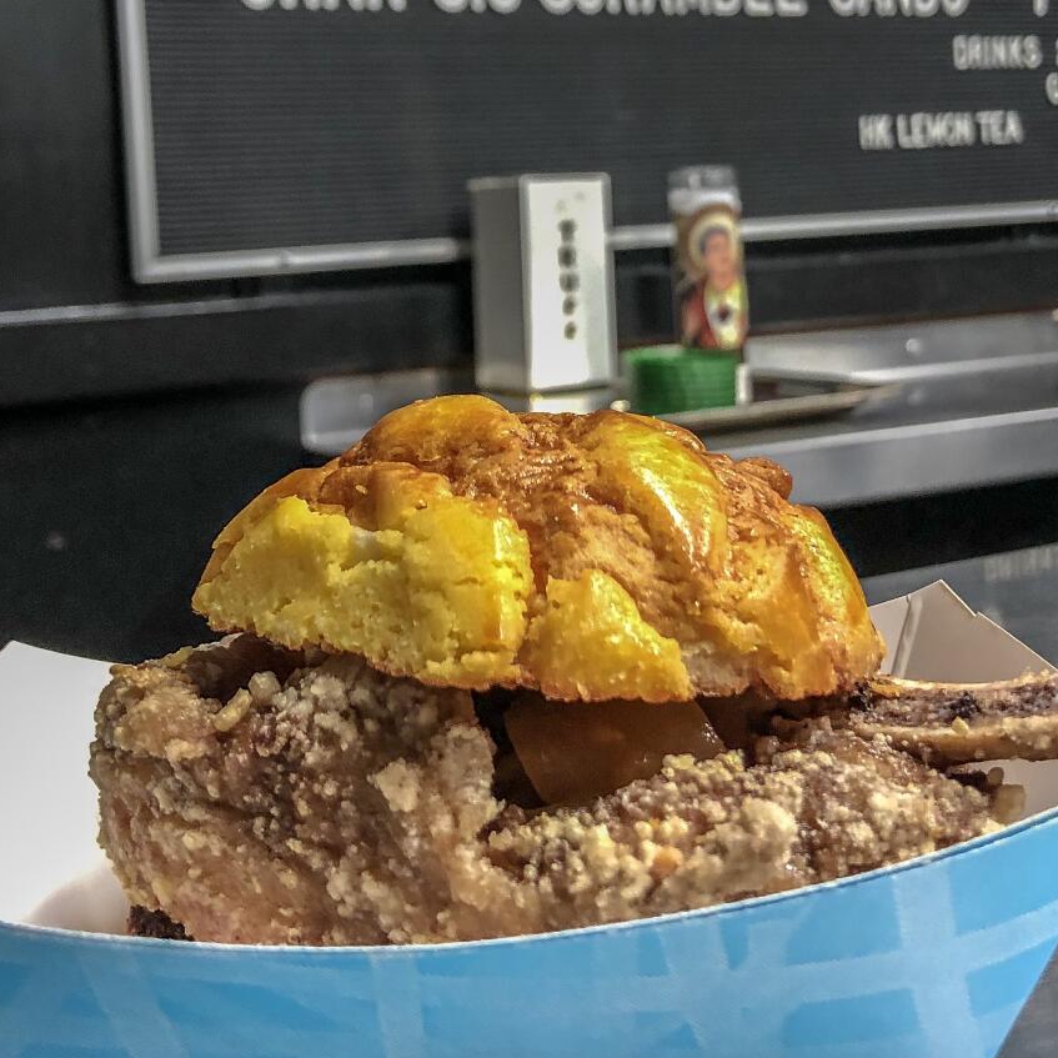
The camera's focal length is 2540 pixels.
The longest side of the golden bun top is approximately 96 mm.
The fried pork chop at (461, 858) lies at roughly 366 mm from the camera.
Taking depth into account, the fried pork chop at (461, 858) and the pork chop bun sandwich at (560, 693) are 28 mm apart.
